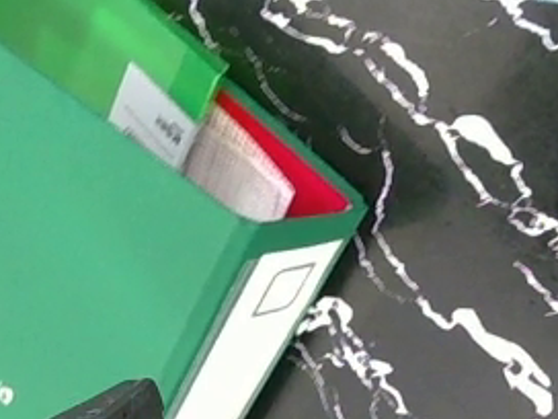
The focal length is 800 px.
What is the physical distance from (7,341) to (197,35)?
0.15 m

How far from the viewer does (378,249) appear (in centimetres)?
32.4

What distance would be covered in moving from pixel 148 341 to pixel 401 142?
0.397 ft

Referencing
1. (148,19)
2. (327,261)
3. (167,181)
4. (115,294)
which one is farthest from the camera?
(148,19)

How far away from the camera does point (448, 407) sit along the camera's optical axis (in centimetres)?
31.1

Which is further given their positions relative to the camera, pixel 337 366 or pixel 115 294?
pixel 337 366

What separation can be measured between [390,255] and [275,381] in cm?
8.9

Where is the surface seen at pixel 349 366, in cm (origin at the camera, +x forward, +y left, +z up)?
(34.0, -3.1, -6.8)

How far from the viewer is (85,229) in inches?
11.55

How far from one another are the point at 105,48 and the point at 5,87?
103mm

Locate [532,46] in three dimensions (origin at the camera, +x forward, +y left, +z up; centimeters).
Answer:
(27.5, -8.8, 5.7)

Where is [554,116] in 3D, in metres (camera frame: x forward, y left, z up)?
(0.272, -0.096, 0.033)

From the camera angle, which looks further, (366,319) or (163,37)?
(163,37)

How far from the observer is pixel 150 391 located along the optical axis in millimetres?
151

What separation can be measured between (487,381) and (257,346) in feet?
0.31

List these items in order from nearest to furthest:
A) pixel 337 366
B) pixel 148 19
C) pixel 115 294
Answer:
pixel 115 294 < pixel 337 366 < pixel 148 19

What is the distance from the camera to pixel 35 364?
1.064ft

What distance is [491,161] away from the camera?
0.949ft

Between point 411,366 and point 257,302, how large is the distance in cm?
7.1

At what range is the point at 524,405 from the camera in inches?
11.42

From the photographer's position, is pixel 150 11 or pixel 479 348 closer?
pixel 479 348

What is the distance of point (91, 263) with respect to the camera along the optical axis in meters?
0.30

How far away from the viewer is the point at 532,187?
28.0 cm
